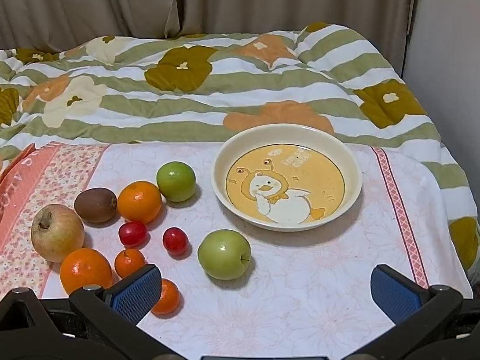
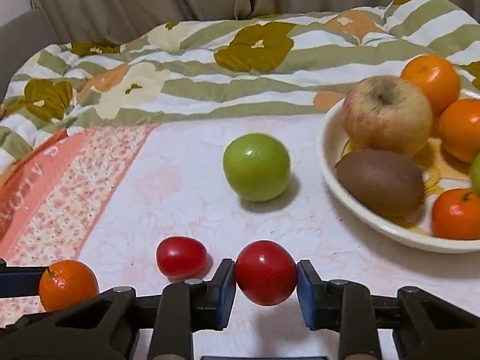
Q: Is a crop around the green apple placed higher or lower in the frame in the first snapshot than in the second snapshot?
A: lower
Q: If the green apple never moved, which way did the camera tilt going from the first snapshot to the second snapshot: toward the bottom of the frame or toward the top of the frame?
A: toward the bottom of the frame
